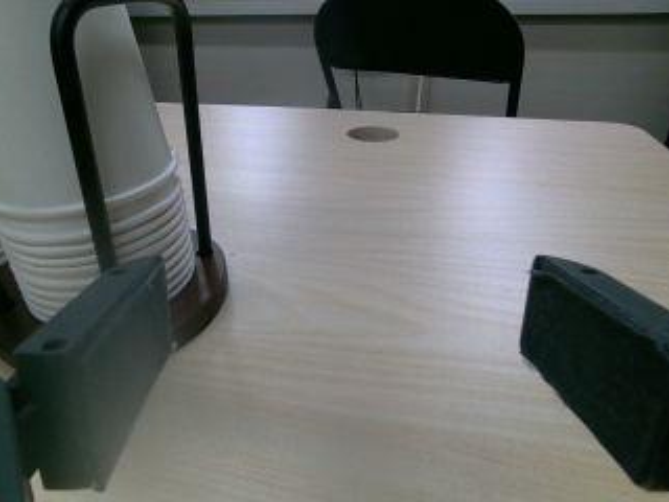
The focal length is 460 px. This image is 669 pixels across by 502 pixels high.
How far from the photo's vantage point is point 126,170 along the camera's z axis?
16.0cm

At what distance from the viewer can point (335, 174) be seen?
350mm

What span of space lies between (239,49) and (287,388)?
152.9 cm

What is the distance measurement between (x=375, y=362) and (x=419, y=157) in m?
0.24

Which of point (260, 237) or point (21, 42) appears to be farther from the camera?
point (260, 237)

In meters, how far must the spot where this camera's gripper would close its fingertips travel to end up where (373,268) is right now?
0.13

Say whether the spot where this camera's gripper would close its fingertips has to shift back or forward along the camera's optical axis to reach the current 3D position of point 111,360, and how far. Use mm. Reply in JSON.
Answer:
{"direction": "back", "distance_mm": 37}

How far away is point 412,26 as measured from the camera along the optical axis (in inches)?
34.60

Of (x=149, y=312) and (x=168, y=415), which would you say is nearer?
(x=149, y=312)

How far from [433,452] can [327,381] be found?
0.04 metres

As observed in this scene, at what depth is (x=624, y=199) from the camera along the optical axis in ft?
1.03

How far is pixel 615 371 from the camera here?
6.5 cm

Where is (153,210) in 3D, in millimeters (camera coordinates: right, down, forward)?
(-70, -16, 172)

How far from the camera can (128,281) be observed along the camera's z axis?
88 mm

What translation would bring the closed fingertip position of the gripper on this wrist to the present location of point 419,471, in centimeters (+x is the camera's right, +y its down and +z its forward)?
(2.5, 6.1, 3.0)

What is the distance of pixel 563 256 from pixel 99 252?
8.99 inches

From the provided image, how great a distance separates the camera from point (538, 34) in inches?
53.06

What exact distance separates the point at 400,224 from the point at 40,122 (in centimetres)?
19.7

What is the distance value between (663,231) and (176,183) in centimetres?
27.5

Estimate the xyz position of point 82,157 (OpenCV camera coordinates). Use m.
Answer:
(-0.079, -0.029, 0.137)

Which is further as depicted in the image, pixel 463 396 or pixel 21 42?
pixel 463 396

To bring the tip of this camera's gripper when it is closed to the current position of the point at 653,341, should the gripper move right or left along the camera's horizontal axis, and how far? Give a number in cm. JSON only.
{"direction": "right", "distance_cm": 3.8}

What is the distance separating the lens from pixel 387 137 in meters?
0.43

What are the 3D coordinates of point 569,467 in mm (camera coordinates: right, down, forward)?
(73, 68, 146)

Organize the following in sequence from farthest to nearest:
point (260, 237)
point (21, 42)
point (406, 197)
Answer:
1. point (406, 197)
2. point (260, 237)
3. point (21, 42)

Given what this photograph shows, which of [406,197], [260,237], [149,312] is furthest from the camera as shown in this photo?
[406,197]

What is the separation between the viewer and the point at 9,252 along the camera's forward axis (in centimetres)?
16.5
